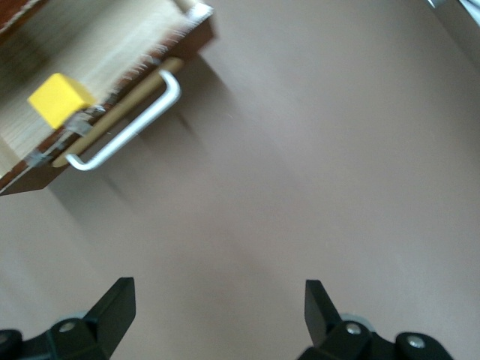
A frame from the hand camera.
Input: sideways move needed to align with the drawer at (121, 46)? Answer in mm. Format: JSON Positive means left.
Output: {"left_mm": 145}
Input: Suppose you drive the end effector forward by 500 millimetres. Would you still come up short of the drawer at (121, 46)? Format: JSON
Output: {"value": false}
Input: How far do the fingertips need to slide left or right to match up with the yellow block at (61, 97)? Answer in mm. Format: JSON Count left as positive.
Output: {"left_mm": 197}
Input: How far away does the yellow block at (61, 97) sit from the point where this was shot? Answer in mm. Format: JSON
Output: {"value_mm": 333}
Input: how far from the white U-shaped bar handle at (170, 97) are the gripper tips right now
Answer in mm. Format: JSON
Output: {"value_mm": 254}
